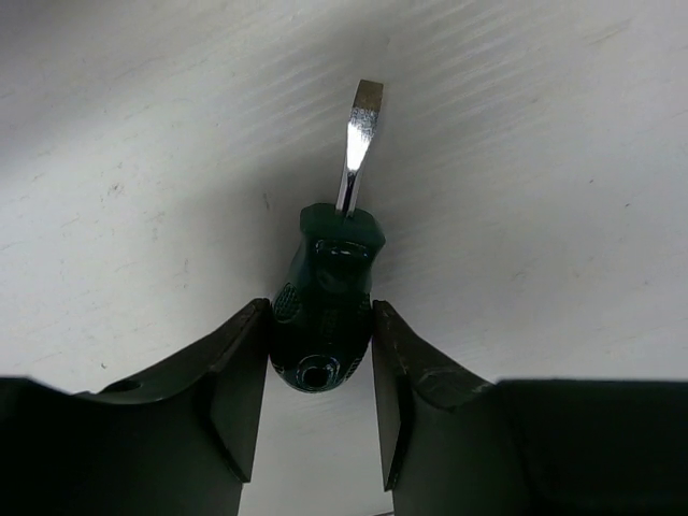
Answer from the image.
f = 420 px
A string stretched from the spot at pixel (415,313) to the spot at pixel (118,166) would measure 11.3 cm.
Comparing the spot at pixel (415,313) and the spot at pixel (630,192), the smaller distance from the camera belongs to the spot at pixel (630,192).
The spot at pixel (642,68) sits 11.3 cm from the camera.
The depth at the spot at pixel (203,493) is 7.8 cm.
